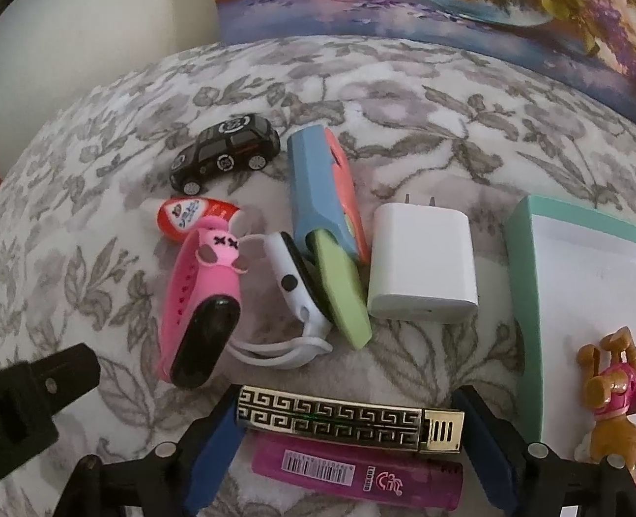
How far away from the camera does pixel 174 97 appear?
26.0cm

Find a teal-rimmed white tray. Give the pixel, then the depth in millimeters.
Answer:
(523, 302), 103 millimeters

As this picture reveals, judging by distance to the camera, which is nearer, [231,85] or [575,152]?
[575,152]

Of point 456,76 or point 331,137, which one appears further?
point 456,76

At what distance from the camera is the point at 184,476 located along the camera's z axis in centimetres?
5.8

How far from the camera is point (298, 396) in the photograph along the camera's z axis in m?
0.09

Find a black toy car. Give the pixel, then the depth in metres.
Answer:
(224,151), 0.163 metres

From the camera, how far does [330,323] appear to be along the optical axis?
10.5cm

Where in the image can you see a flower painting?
[440, 4]

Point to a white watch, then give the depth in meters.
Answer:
(293, 282), 0.099 meters

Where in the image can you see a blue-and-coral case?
(324,195)

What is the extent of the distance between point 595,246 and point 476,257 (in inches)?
3.34

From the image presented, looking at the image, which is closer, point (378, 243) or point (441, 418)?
point (441, 418)

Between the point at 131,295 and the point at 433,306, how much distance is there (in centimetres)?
15.4

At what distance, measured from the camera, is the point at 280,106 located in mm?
210

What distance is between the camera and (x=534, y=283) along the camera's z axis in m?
0.09

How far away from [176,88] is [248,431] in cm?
33.8

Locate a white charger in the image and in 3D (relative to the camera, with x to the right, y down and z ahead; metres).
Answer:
(420, 258), at (0.037, 0.000, 0.107)

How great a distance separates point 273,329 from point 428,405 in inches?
2.84

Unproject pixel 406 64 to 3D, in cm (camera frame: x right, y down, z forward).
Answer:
(7.6, -18.8, 23.4)

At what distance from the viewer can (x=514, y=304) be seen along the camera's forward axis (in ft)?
0.37

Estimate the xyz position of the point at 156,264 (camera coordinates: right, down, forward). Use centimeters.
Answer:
(-9.2, 0.0, 15.4)

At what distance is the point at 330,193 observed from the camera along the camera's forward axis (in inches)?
4.47
